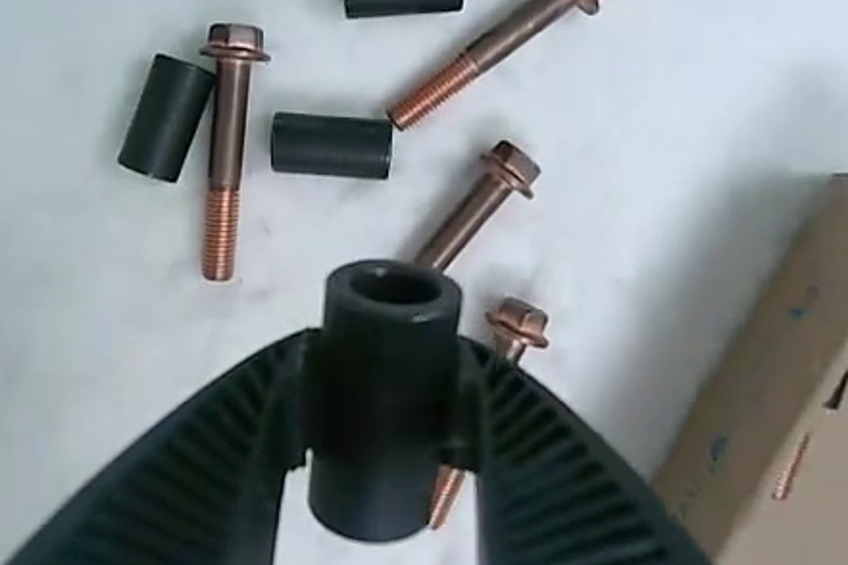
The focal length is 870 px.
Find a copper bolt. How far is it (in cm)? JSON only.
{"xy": [237, 45], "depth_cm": 23.8}
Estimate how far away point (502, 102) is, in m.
0.257
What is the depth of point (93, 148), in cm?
25.3
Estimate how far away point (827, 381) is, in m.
0.216
